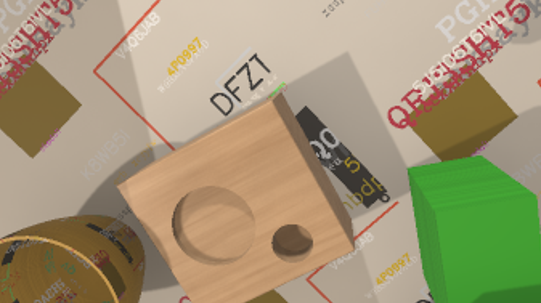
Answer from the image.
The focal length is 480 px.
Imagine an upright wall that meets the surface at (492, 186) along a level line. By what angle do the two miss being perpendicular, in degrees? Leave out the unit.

90

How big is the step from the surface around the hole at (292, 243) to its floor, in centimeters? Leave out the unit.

1.4

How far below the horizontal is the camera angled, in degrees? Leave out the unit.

76

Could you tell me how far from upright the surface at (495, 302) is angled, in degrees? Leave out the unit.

90

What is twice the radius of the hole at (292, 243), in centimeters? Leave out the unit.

2.0

